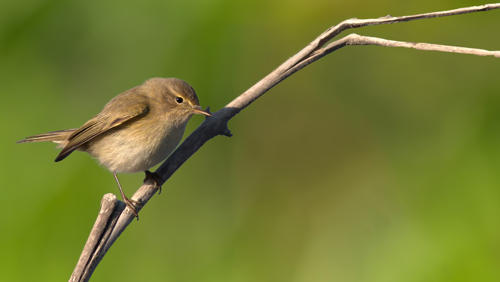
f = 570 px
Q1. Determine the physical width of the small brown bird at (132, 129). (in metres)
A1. 0.051 metres

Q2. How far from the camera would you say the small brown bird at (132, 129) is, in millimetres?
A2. 280 millimetres

